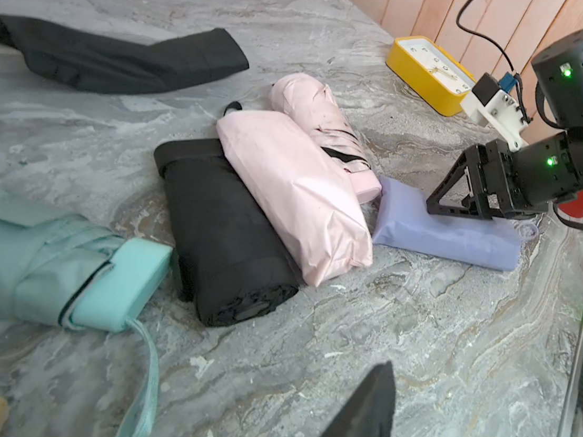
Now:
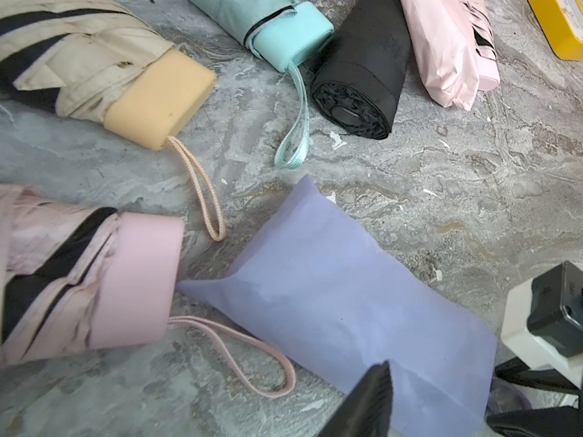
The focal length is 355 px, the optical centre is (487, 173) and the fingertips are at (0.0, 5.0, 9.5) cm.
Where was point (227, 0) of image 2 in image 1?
[19, 299]
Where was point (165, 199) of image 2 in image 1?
out of view
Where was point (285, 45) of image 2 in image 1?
[113, 306]
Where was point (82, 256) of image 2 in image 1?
out of view
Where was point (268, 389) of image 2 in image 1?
out of view
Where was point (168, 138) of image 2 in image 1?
out of view
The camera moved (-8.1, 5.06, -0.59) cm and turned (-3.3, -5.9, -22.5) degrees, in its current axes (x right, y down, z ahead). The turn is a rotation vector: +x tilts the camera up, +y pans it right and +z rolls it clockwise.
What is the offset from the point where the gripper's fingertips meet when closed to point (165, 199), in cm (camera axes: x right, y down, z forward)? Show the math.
Match in image 1: out of view, so can't triangulate
Estimated depth: about 18.5 cm
Right of the camera: about -16.9 cm
Down from the camera: about 1.2 cm
Offset = (right, down, depth) - fingertips = (-16.9, 1.2, 18.5) - (0.0, 5.0, 9.5) = (-16.9, -3.8, 9.0) cm
Between the fingers? no
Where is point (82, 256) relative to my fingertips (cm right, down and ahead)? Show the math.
Match in image 1: out of view, so can't triangulate
Estimated depth: about 13.9 cm
Right of the camera: about -15.9 cm
Down from the camera: about 3.0 cm
Offset = (right, down, depth) - fingertips = (-15.9, 3.0, 13.9) - (0.0, 5.0, 9.5) = (-15.9, -2.0, 4.4) cm
Between the fingers? no
